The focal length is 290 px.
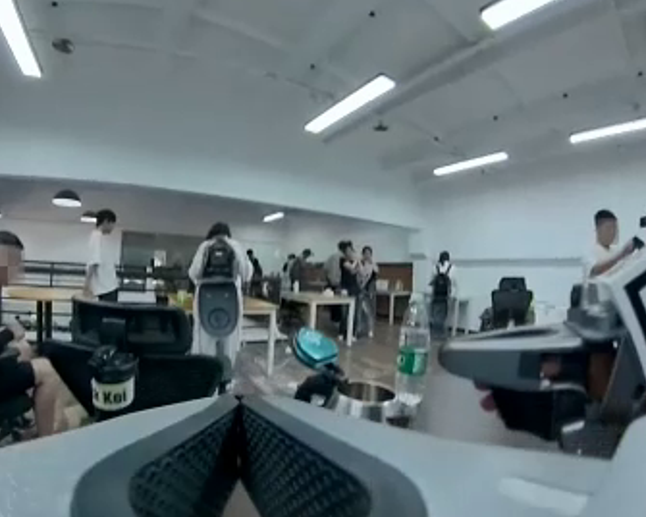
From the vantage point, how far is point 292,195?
4.62 metres

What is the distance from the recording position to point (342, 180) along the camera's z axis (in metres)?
5.28

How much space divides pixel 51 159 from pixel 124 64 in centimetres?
151.2

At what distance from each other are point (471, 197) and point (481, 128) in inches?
66.13

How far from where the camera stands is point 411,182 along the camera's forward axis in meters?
6.53

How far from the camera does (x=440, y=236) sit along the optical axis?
20.444 feet

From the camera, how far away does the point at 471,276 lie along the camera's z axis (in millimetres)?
5861

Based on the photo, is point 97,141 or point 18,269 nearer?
point 18,269

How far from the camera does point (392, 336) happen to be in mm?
5343

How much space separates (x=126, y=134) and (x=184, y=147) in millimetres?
818

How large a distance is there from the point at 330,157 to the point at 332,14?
2.71 metres

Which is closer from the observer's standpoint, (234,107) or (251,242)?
(234,107)

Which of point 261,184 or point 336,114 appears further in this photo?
point 261,184

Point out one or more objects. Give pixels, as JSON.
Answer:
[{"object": "kettle", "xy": [365, 394]}]

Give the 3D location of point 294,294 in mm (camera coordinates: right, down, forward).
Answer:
(-465, 592, 4803)

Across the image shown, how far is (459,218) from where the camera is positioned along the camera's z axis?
234.70 inches

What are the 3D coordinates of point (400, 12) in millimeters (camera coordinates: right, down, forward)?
(914, -2437, 2494)

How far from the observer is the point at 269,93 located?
12.215ft
